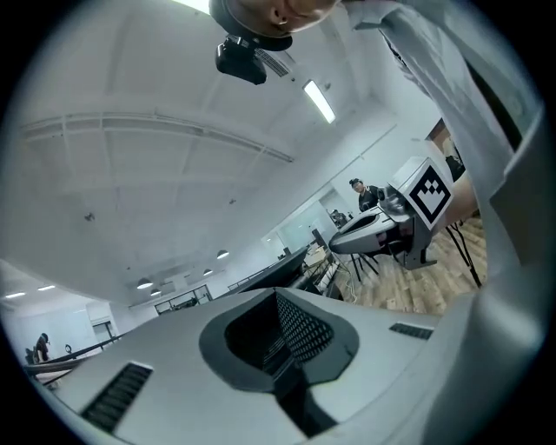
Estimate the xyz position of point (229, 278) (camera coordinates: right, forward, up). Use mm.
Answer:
(-2412, 6082, -2835)

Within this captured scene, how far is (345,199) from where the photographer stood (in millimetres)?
3164

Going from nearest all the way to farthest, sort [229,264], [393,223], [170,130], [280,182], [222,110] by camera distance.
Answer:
[393,223] → [170,130] → [222,110] → [280,182] → [229,264]

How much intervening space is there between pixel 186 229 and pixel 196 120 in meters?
3.547

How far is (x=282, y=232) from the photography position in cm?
604.0

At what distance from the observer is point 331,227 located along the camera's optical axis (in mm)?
4977

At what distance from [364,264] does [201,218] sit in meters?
4.740

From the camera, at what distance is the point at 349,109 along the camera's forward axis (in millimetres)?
2391

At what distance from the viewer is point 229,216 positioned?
4.916 m

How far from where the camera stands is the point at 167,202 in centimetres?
264.4

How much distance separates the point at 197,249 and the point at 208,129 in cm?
513.8

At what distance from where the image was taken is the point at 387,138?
219.5 centimetres

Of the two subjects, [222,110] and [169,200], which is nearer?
[222,110]

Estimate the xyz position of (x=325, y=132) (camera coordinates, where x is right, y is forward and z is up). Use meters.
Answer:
(1.239, 2.907, 2.344)

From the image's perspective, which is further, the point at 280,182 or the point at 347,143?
the point at 280,182

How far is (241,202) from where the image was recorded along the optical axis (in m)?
4.671

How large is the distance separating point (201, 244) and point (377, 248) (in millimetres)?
6226

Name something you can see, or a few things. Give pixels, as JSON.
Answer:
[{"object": "long ceiling lamp", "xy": [320, 102]}]
